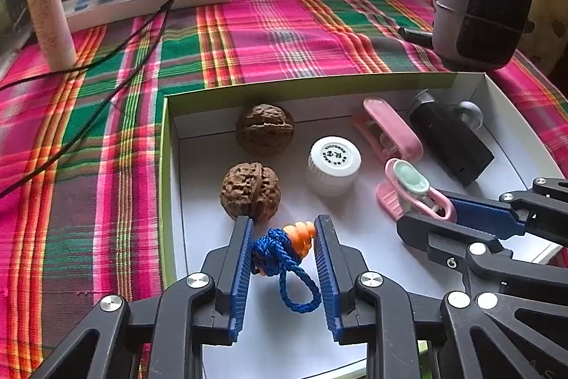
Prompt: Would a 60 mm slot accommodate the white cap at pixel (333, 165) widthwise?
a) No
b) Yes
Response: b

Prompt: For this image, determine the depth of the white cap at pixel (333, 165).
a) 82 mm
b) 144 mm
Response: b

